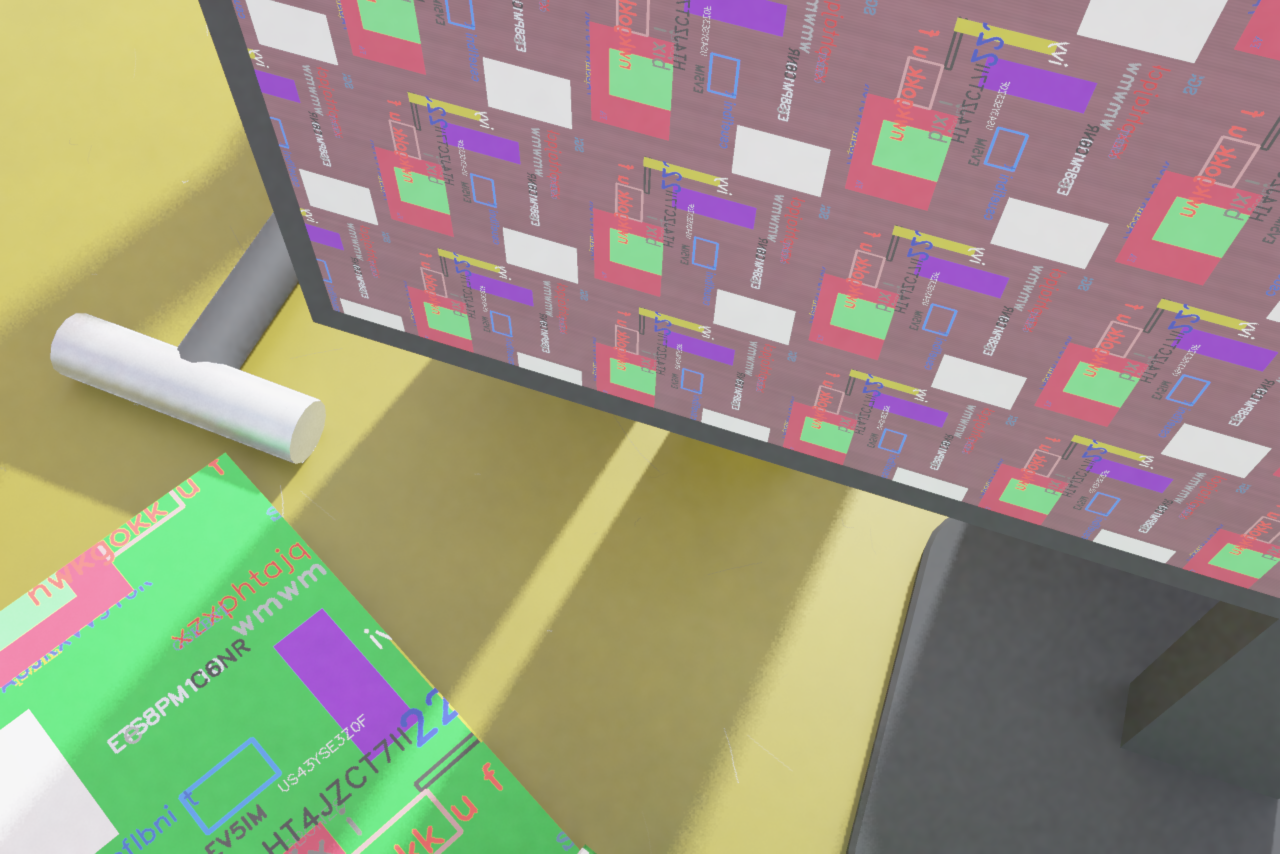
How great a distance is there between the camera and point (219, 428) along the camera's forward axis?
1.636ft

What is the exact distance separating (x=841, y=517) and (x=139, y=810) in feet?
0.911

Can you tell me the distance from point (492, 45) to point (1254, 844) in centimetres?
37.3

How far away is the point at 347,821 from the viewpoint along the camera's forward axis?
0.427 m

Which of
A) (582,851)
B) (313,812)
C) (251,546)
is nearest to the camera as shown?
(582,851)

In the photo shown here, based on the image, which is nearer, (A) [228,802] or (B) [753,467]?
(A) [228,802]

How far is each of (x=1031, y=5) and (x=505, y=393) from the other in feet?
1.167

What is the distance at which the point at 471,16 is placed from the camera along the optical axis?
0.239 meters

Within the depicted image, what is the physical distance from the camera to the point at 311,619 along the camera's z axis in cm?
46.3

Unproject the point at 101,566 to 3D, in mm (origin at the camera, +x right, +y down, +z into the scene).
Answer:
(-202, 52, 472)

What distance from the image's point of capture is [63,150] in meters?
0.590

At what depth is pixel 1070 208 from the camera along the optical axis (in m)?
0.229

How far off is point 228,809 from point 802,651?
0.693 feet

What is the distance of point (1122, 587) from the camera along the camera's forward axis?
0.478 meters

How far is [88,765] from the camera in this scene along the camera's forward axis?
435 millimetres

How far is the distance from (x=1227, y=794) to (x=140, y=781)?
1.236 ft

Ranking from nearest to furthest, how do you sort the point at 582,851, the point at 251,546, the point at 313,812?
the point at 582,851
the point at 313,812
the point at 251,546

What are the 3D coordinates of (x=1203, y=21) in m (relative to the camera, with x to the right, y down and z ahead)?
(0.084, -0.061, 0.189)

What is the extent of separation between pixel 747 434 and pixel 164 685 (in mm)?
247

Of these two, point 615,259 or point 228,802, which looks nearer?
point 615,259

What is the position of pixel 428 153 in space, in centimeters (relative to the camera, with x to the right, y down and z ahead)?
(-4.7, -6.0, 27.8)

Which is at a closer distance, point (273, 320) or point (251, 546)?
point (251, 546)

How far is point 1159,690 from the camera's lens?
0.423m
